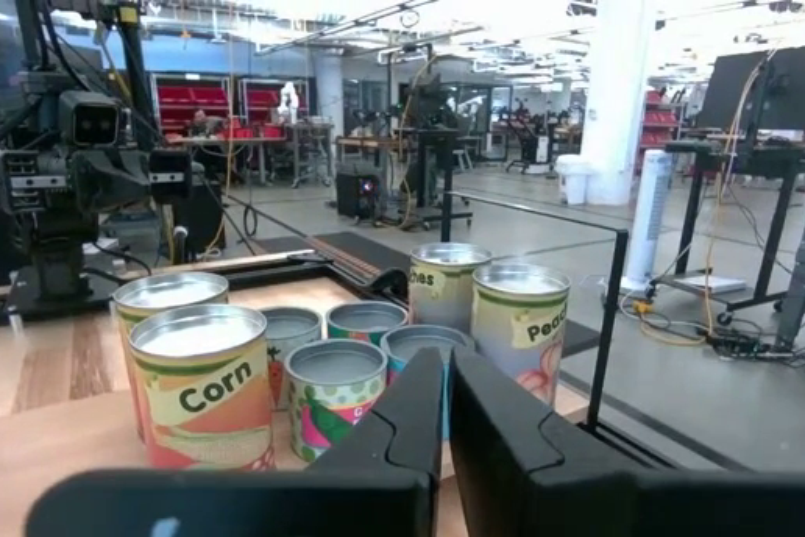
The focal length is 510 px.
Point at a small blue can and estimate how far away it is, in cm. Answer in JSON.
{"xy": [398, 344], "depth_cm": 36.0}
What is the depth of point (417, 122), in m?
4.418
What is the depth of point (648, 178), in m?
3.220
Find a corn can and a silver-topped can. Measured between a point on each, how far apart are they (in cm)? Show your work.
Corn can: at (156, 294), depth ~ 31.9 cm
Silver-topped can: at (520, 291), depth ~ 34.1 cm
Gap across the image ~ 23.4 cm
Depth gap = 34.1 - 31.9 = 2.2 cm
Total distance = sqrt(gap across the image**2 + depth gap**2) = sqrt(23.4**2 + 2.2**2) = 23.5 cm
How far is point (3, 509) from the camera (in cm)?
27.5
